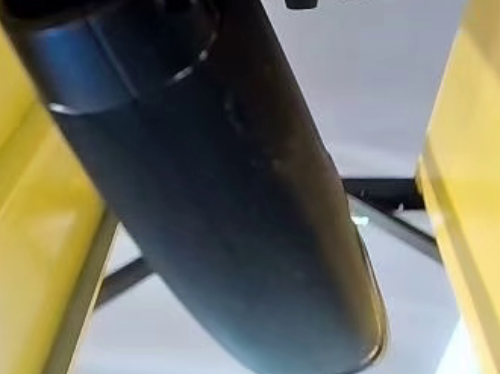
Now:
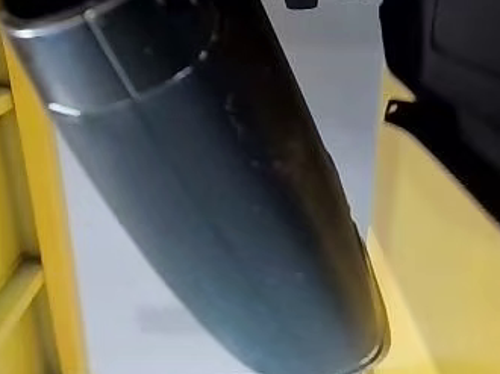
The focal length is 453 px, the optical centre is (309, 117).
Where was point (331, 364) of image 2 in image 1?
on the gripper
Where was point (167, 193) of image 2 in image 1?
on the gripper
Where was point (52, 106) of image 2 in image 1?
on the gripper
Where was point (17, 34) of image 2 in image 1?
on the gripper
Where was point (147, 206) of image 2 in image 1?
on the gripper
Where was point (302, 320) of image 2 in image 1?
on the gripper
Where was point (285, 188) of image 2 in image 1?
on the gripper
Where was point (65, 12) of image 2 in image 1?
on the gripper
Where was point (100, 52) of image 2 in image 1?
on the gripper
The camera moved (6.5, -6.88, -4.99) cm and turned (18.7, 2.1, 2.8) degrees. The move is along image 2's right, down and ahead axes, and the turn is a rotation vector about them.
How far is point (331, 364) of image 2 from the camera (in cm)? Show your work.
Match in image 1: it moves with the camera, so can't triangulate
Depth ≈ 7.8 cm
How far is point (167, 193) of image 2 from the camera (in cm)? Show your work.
Match in image 1: it moves with the camera, so can't triangulate
Depth ≈ 5.9 cm
